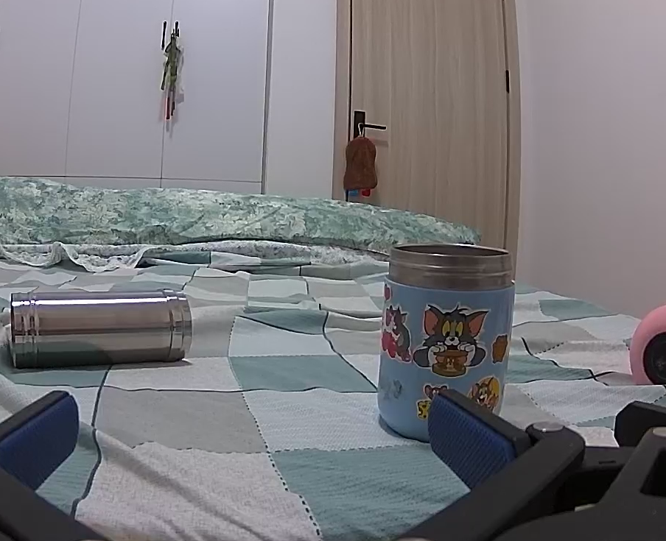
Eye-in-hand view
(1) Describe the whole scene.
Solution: A bedroom is seen from low over a bed covered with a teal, grey and white checked cloth, with two dark gripper jaws with blue pads in the foreground. A blue cup with cartoon stickers stands on the bed, a silver cylinder lies to the left, and part of a pink round object shows at the right edge. Behind the bed's green patterned bedding are white cabinet doors and a light wooden door.
(2) I'd like the distance from the camera to the steel cup @ (99, 328). Use feet.
Solution: around 1.3ft
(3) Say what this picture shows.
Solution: It shows a gripper over a bed with a checked cover, where a blue cup with cartoon stickers stands and a shiny metal cylinder lies on its side.
(4) how far is it the steel cup @ (99, 328) to the folded green quilt @ (138, 210)
Use feet.
Solution: around 2.6ft
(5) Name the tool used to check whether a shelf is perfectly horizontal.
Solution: A spirit level
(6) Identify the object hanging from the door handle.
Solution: It is a brown, soft-looking item, possibly a cloth or small bag, hanging by a loop.
